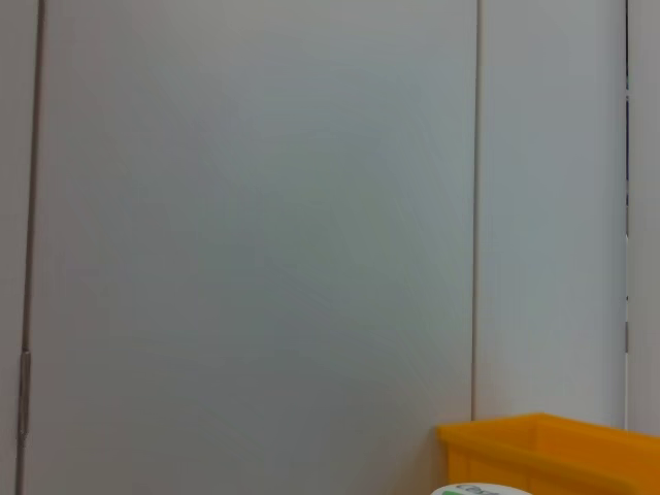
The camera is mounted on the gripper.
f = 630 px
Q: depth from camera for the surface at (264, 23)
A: 17.6 inches
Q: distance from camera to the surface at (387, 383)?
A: 20.4 inches
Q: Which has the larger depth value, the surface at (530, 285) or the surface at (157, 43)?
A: the surface at (530, 285)
